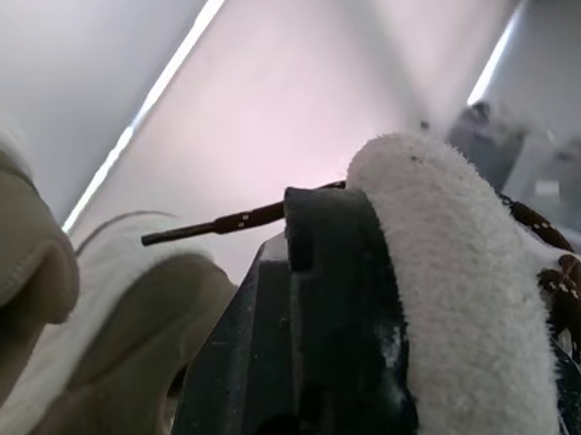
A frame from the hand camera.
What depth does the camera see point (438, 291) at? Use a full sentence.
In this image, the depth of point (438, 291) is roughly 61 mm.
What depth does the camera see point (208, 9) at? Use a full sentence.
In this image, the depth of point (208, 9) is roughly 1208 mm.
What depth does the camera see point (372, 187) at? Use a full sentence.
In this image, the depth of point (372, 187) is roughly 75 mm.
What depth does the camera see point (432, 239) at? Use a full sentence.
In this image, the depth of point (432, 239) is roughly 64 mm.
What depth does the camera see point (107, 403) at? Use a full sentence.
In this image, the depth of point (107, 403) is roughly 285 mm.
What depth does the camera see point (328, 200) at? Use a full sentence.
In this image, the depth of point (328, 200) is roughly 74 mm.
